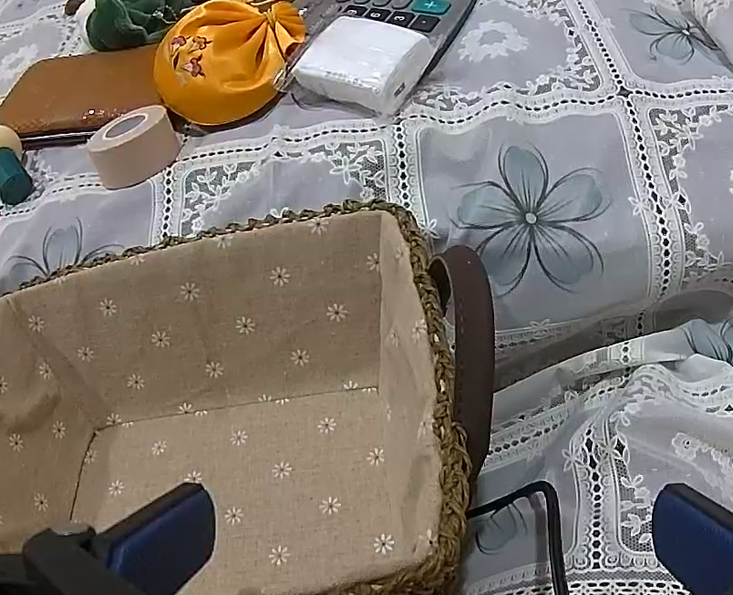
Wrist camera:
### I want to know how far the point at 305,250 is from the camera.
Options: 15 centimeters | 32 centimeters
32 centimeters

### Does the point at 303,245 sit beyond the 20 centimeters mark from the camera?
Options: No | Yes
Yes

### Please report the distance between the lens and the point at 565,160.
Options: 32 centimeters | 57 centimeters
32 centimeters

### What depth does the camera see the point at 319,476 at?
Options: 69 centimeters | 32 centimeters | 325 centimeters | 150 centimeters
32 centimeters

